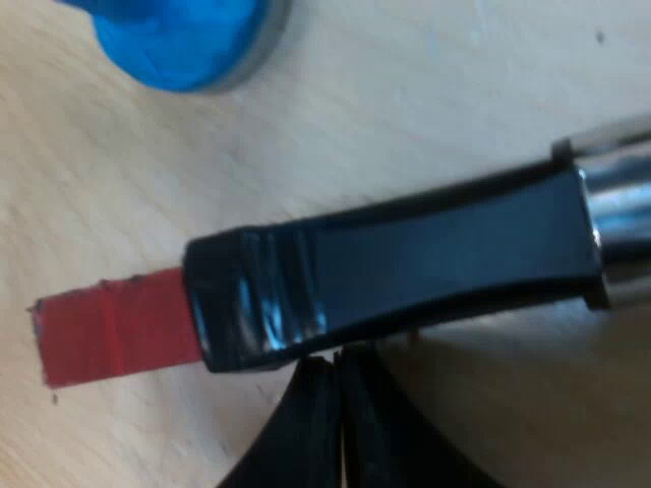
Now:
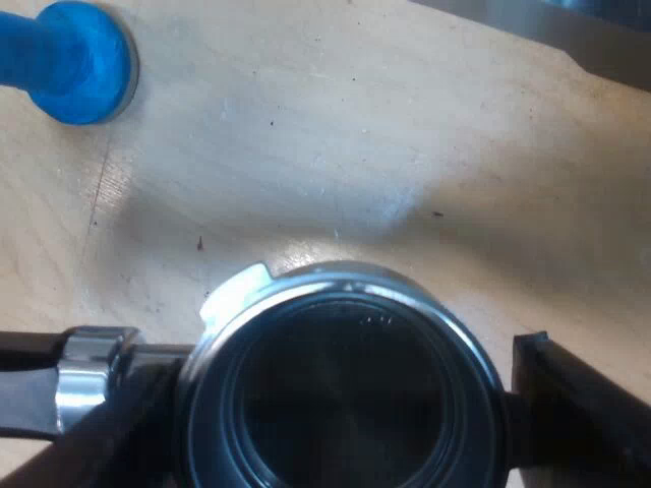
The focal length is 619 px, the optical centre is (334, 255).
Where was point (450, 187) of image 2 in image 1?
out of view
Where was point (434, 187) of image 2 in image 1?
out of view
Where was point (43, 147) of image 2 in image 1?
[132, 148]
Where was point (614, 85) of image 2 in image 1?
out of view
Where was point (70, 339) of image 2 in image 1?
moved
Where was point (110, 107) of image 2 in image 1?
[236, 44]
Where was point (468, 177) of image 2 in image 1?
out of view
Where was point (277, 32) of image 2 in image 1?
out of view
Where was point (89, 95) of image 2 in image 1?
[194, 18]
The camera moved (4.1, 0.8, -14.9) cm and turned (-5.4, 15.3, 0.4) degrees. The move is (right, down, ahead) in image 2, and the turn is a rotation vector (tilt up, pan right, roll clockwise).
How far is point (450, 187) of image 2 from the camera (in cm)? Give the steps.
In image 1: out of view, so can't triangulate
Estimated depth ≈ 24.0 cm
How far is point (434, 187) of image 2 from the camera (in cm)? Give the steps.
In image 1: out of view, so can't triangulate
Estimated depth ≈ 24.2 cm
